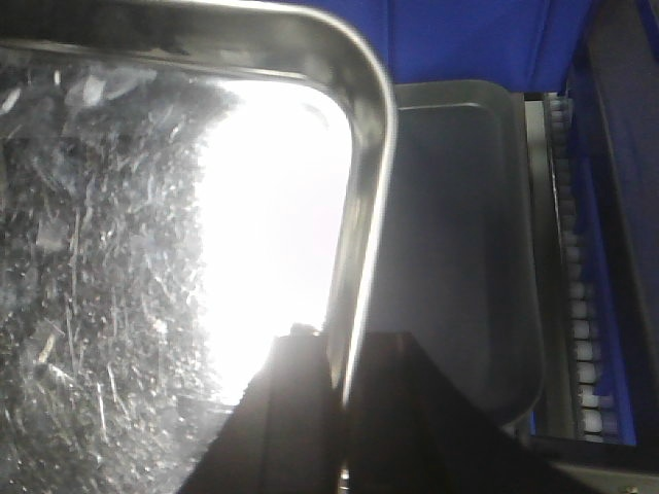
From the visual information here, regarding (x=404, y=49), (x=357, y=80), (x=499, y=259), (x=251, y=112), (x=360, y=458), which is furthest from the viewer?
(x=404, y=49)

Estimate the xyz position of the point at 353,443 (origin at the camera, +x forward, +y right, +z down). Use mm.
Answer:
(86, 4, 36)

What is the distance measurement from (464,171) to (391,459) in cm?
29.8

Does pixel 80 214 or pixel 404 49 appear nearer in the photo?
pixel 80 214

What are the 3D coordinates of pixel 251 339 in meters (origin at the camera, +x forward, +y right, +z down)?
(0.166, -0.025, 0.035)

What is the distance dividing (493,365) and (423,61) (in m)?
0.224

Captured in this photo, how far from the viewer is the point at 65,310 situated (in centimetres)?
17.6

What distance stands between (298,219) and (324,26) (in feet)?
0.202

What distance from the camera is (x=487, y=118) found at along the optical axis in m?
0.387

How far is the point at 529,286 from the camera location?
28.7 centimetres

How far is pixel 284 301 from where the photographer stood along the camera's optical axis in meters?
0.165

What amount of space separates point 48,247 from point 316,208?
9.7 centimetres

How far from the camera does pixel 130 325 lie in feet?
0.564

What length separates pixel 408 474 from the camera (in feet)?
0.256

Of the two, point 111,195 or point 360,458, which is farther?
point 111,195

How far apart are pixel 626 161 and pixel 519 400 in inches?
6.34

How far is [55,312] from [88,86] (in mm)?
83

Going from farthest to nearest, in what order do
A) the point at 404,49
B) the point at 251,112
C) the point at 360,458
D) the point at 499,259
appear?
the point at 404,49
the point at 499,259
the point at 251,112
the point at 360,458

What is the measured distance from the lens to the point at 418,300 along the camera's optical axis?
0.298m

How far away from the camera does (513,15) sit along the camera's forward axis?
0.349m

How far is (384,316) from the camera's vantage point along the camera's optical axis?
0.964ft

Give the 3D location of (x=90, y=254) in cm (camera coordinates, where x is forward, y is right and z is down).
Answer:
(18.1, -8.4, 0.9)

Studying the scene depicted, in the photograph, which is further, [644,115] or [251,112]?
[644,115]
